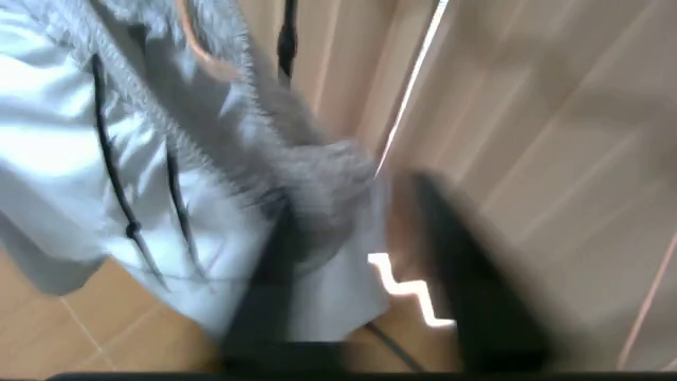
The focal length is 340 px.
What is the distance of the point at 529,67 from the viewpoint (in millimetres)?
550

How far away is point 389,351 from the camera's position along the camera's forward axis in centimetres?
103.6

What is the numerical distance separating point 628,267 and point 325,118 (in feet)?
2.332

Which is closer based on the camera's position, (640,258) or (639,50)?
(639,50)

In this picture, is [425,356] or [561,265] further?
[425,356]

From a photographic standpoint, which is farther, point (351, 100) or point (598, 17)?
point (351, 100)

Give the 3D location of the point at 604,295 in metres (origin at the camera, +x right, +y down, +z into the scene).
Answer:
(0.557, 0.217, 0.716)

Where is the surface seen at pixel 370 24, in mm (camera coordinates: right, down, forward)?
(64, -315, 652)

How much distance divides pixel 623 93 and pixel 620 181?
6.07 inches

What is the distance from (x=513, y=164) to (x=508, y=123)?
0.288ft

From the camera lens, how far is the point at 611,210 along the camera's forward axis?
0.606 metres

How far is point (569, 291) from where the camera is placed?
76.1cm

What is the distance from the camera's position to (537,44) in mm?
526

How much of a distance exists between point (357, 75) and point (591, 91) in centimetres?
42.0

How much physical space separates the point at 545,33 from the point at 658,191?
31.2 cm

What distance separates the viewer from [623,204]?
59.0cm

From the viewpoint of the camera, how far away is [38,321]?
40.38 inches

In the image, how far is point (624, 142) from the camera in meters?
0.536

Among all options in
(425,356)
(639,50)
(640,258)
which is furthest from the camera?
(425,356)

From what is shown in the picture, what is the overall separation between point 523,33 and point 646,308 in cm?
59.3

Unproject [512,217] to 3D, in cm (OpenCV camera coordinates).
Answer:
(37.3, 5.5, 73.5)

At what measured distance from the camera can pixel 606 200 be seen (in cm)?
60.3

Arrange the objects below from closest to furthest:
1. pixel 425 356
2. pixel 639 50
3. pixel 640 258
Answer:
1. pixel 639 50
2. pixel 640 258
3. pixel 425 356
